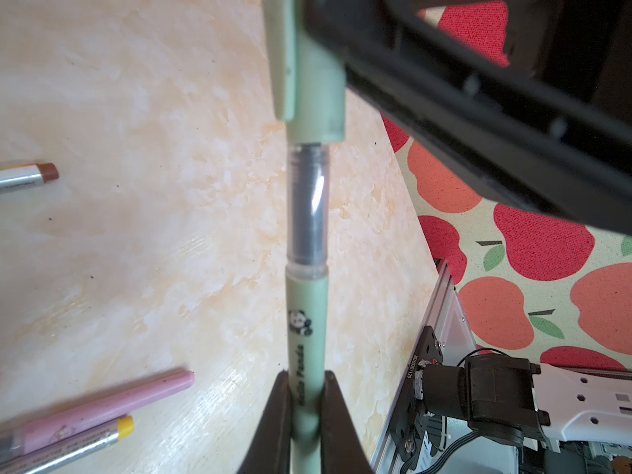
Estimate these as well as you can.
The camera sees the white-and-yellow pen seen at (95, 441) at a depth of 135 mm.
The lilac-pink pen seen at (107, 406) and the sage green pen seen at (306, 328) differ in depth, and the closer of them is the sage green pen.
Judging by eye, the spot at (195, 295) is 197 mm from the camera.
Weighing the spot at (493, 291) against the spot at (382, 215) for camera distance, the nearer is the spot at (382, 215).
Looking at the spot at (242, 168) and the spot at (104, 275), the one further back is the spot at (242, 168).
As for the spot at (418, 179) and the spot at (595, 419), the farther away is the spot at (418, 179).
Measured in 3D, the distance from the sage green pen seen at (306, 328) to the spot at (418, 179) is 600 mm.
